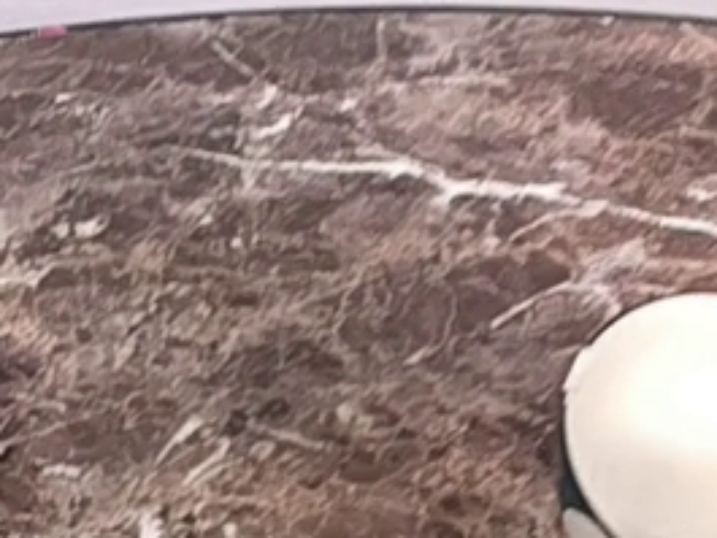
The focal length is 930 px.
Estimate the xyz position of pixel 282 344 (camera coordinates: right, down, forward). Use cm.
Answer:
(-3.1, 3.1, 37.8)

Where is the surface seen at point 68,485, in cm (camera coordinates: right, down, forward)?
(-11.2, 8.3, 34.0)

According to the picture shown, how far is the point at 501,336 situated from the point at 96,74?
11.21 inches

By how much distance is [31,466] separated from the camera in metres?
0.346

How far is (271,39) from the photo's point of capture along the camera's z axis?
52.0 centimetres

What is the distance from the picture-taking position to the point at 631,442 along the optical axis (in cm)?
27.1

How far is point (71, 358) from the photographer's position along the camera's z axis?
0.380 metres

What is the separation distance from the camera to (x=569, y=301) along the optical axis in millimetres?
386

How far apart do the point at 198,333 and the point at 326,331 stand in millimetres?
54

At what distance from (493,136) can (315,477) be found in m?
0.203

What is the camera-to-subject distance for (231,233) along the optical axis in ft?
1.383

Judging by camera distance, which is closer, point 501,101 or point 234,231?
point 234,231

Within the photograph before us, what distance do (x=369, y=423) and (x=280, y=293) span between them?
76 millimetres

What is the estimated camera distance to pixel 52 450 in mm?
350

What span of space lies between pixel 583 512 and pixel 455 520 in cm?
7.2

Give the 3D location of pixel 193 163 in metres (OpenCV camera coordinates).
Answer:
(-0.081, -0.053, 0.455)

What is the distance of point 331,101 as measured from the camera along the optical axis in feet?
1.572

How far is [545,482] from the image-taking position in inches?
13.07

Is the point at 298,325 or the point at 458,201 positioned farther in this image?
the point at 458,201

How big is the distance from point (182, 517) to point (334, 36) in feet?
0.975

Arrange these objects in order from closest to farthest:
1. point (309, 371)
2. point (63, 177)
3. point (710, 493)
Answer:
point (710, 493) < point (309, 371) < point (63, 177)

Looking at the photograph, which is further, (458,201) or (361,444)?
(458,201)

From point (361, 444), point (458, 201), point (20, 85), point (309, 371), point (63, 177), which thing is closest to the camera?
point (361, 444)
